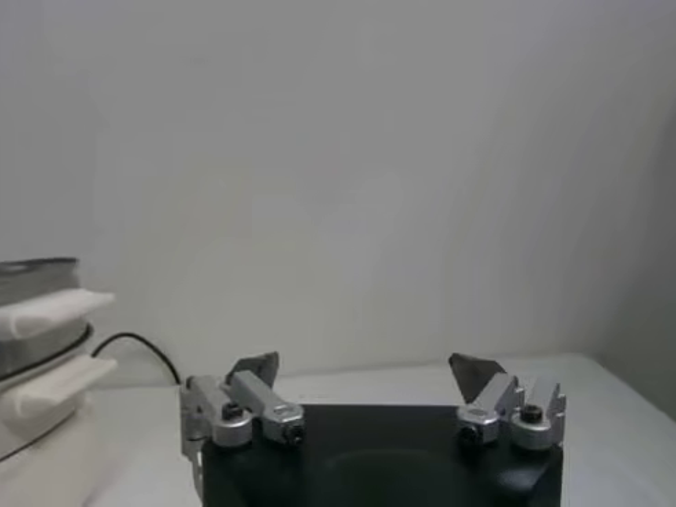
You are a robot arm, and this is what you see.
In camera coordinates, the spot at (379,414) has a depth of 15.8 centimeters.
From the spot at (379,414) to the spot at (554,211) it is 53.5 centimeters.
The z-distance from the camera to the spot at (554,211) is 60.1 centimeters.
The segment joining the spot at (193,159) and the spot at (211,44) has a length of 15.0 centimeters.
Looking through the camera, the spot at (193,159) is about 61.3 centimeters away.
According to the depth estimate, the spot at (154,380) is 65.0 centimeters from the camera.
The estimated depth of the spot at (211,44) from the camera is 59.0 centimeters.
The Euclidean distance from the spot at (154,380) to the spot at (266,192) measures 31.6 centimeters.
